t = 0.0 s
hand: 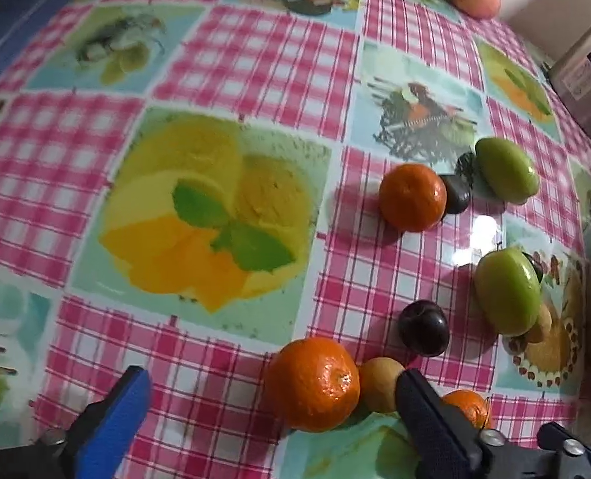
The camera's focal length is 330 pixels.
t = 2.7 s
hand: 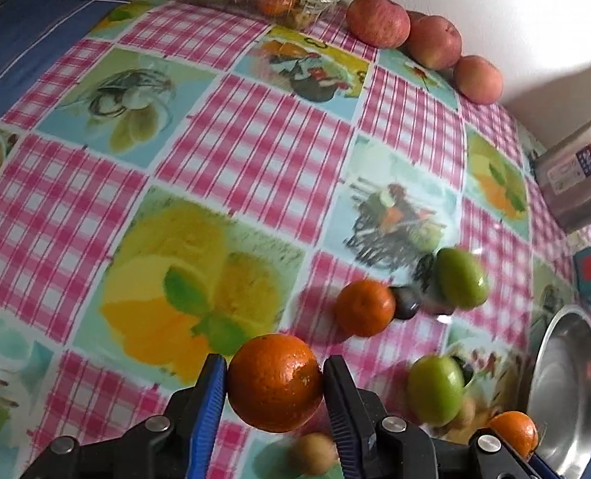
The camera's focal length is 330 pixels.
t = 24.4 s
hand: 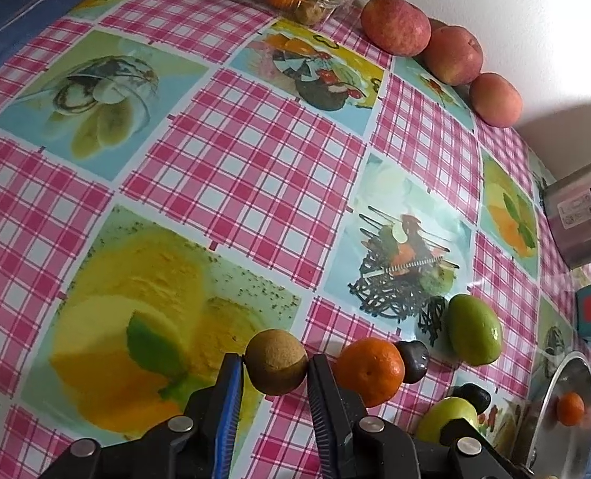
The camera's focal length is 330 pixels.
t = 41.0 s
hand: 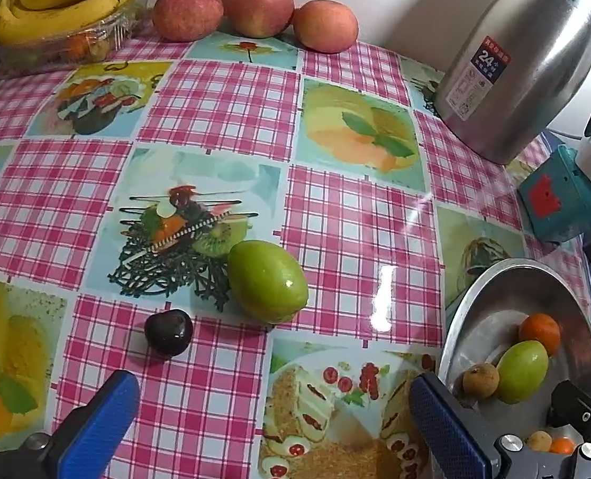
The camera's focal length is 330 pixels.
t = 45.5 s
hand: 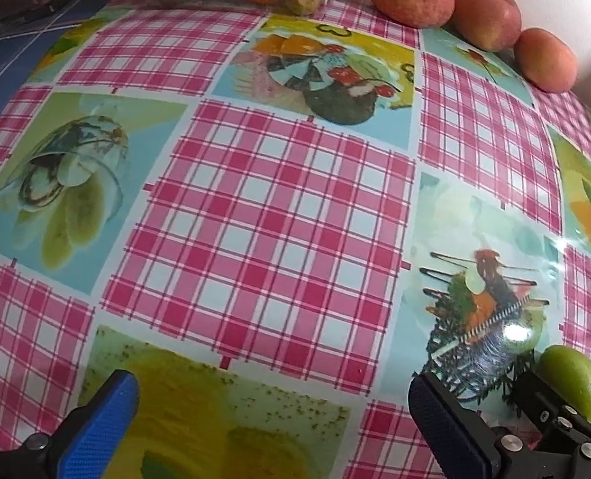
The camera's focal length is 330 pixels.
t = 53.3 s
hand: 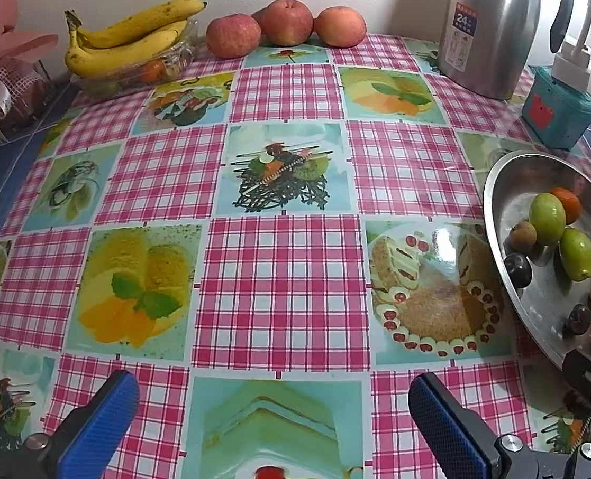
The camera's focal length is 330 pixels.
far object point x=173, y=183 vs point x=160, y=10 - Point x=160, y=10.
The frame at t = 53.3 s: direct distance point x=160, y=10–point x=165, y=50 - 7.7 cm.
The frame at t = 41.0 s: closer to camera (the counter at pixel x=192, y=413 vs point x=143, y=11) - The counter at pixel x=192, y=413.
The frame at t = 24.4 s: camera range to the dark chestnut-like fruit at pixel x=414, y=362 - 16.9 cm.
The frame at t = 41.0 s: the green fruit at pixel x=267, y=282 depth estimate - 16.5 cm.
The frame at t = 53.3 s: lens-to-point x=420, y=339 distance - 21.1 cm.
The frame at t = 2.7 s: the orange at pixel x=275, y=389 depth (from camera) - 10.1 cm.
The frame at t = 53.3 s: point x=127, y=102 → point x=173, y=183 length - 20.1 cm.
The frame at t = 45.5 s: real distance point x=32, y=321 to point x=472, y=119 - 28.6 cm.
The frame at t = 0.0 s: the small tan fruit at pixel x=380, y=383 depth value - 12.8 cm.
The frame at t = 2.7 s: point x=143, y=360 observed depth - 16.5 cm.
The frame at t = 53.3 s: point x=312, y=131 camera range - 32.4 cm.
